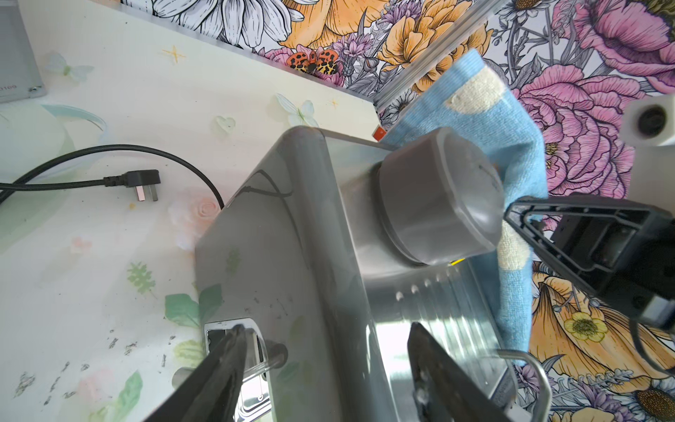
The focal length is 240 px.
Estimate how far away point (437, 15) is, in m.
0.621
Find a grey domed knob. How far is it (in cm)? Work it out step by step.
Position in the image: (441, 191)
Opposite edges: (424, 135), (456, 258)
Apparent span = sqrt((456 - 424)^2 + (258 - 135)^2) = 127 px
Physical span ≈ 6.9 cm
Depth = focal length * physical span / apparent span = 240 * 6.9 / 127 = 13.0 cm
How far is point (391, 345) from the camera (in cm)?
12.0
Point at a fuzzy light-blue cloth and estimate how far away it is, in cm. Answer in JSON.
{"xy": [469, 103], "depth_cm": 16.7}
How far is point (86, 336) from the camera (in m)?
0.237
